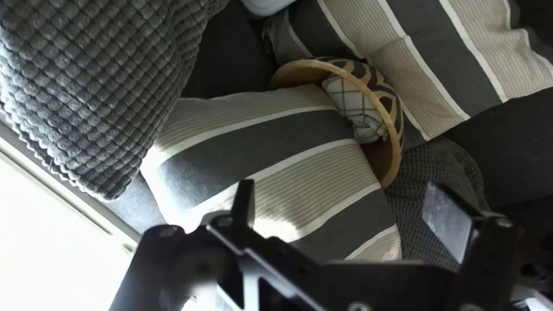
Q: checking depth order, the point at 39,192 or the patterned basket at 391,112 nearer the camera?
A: the patterned basket at 391,112
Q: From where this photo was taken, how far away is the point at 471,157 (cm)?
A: 87.3 cm
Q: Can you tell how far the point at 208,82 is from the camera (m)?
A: 0.545 m
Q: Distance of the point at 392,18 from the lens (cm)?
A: 55.8 cm
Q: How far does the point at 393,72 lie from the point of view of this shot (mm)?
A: 615 mm
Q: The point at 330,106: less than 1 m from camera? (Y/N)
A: Y
